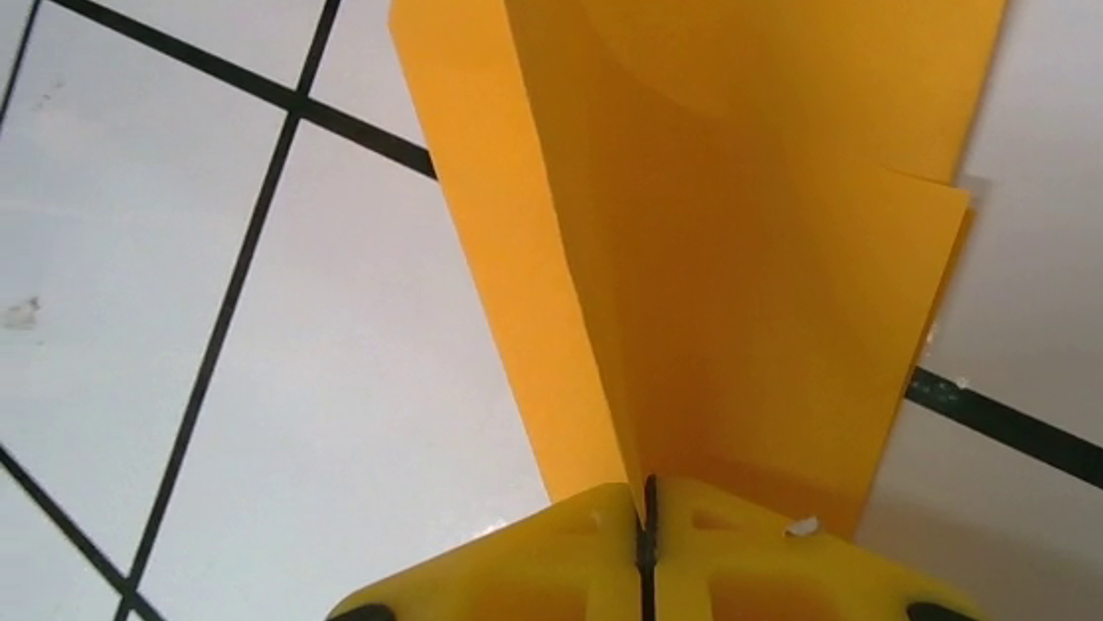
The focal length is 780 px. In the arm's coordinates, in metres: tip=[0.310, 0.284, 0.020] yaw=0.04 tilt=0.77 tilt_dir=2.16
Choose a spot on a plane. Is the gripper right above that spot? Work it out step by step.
Plane: at (791, 91)
Going straight down, the gripper lands at: (680, 513)
Offset right in the picture ≈ 0.019 m
Offset up in the picture ≈ 0.052 m
Picture right, in the arm's axes = (cos(yaw), sin(yaw)) = (cos(0.04), sin(0.04)) = (0.999, 0.040)
Picture up, in the arm's axes = (-sin(yaw), cos(yaw)) = (-0.040, 0.999)
Move = offset right × picture right + offset up × picture up = 0.019 × (0.999, 0.040) + 0.052 × (-0.040, 0.999) = (0.017, 0.053) m
New position = tip + move = (0.310, 0.284) + (0.017, 0.053) = (0.327, 0.337) m
Length of the move = √(0.017² + 0.053²) = 0.056 m
Lined up (within 0.02 m)? 0.056 ≥ 0.02, so no
